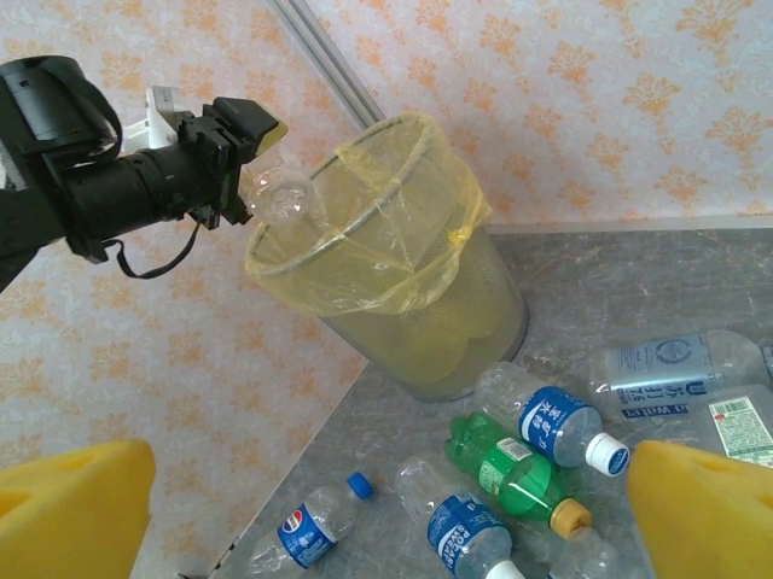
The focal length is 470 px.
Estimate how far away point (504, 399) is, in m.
0.476
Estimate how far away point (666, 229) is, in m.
0.582
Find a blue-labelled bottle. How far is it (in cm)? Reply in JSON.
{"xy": [553, 421], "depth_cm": 42.1}
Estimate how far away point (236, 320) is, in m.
0.710
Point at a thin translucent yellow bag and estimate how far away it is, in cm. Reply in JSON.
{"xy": [395, 211], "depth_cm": 42.8}
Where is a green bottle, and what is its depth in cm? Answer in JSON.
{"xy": [511, 471], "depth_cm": 41.6}
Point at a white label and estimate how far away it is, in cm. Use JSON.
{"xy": [747, 440], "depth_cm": 32.4}
